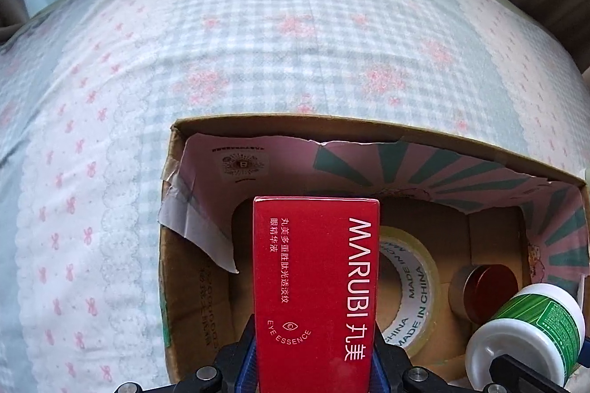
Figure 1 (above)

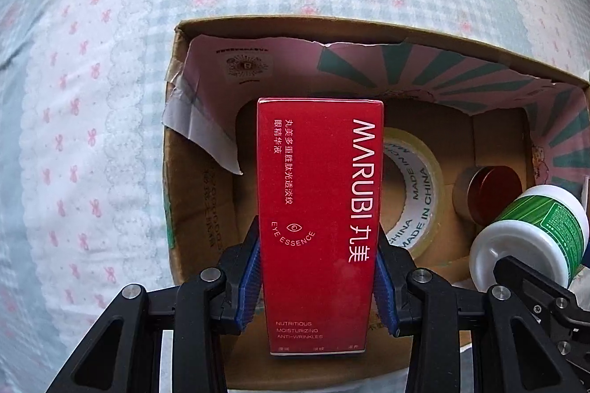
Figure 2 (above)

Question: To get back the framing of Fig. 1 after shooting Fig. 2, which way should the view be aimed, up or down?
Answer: up

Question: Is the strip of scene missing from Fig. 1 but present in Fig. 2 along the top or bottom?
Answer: bottom

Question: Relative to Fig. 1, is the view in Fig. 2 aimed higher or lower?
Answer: lower

